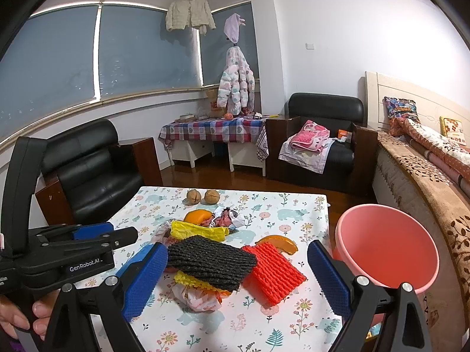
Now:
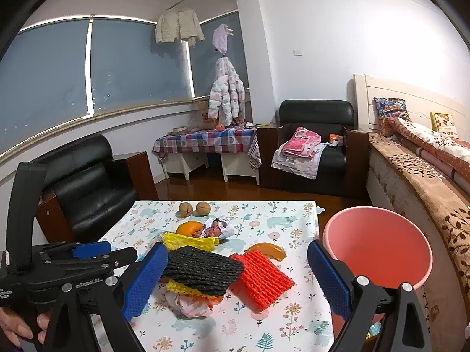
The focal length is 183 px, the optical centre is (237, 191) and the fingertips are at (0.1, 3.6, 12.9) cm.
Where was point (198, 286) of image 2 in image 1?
[211, 280]
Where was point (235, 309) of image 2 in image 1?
[245, 303]
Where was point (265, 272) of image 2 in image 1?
[277, 266]
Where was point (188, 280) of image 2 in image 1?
[199, 273]
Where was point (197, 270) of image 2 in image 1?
[208, 262]
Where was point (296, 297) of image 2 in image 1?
[307, 293]
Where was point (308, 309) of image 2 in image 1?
[319, 306]
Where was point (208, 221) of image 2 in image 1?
[218, 210]
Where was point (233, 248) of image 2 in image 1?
[243, 239]
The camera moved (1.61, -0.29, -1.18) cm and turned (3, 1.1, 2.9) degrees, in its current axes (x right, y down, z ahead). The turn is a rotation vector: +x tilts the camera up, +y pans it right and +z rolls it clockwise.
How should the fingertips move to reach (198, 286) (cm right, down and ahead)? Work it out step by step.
In image 1: (211, 280)
Lens distortion: too large to triangulate
Estimated depth ~ 17.0 cm
Right of the camera ~ -4.1 cm
Down from the camera ~ 10.0 cm
Offset = (right, down, depth) - fingertips = (-4.1, 10.0, 17.0) - (0.1, 3.6, 12.9) = (-4.2, 6.4, 4.1) cm
Between the fingers? no
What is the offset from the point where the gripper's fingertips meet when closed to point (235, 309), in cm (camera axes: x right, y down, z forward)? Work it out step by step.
In image 1: (245, 303)
Lens distortion: too large to triangulate
Estimated depth ~ 21.0 cm
Right of the camera ~ -0.2 cm
Down from the camera ~ 15.9 cm
Offset = (right, down, depth) - fingertips = (-0.2, 15.9, 21.0) - (0.1, 3.6, 12.9) = (-0.3, 12.3, 8.1) cm
Between the fingers? no
